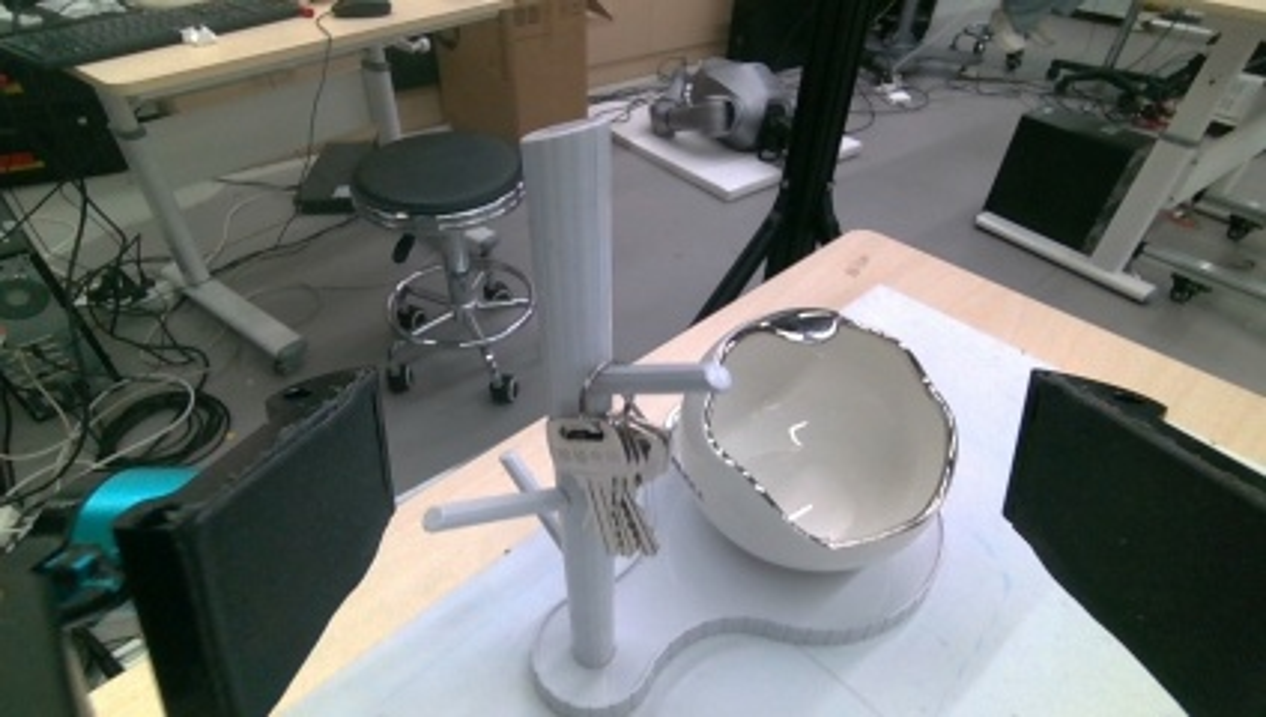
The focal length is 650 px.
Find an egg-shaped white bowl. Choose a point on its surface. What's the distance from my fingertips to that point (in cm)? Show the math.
Where the fingertips would meet: pixel (688, 401), depth ≈ 11.4 cm
Egg-shaped white bowl: pixel (816, 449), depth ≈ 36.6 cm
Forward = object depth - fingertip depth = 36.6 - 11.4 = 25.2 cm
Right of the fingertips ≈ 9.4 cm
Down from the fingertips ≈ 4.4 cm
Total distance = √(forward² + right² + down²) = √(25.2² + 9.4² + 4.4²) = 27.3 cm
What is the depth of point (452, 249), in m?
1.293
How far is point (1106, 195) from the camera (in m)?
1.665
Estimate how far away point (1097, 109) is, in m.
2.745
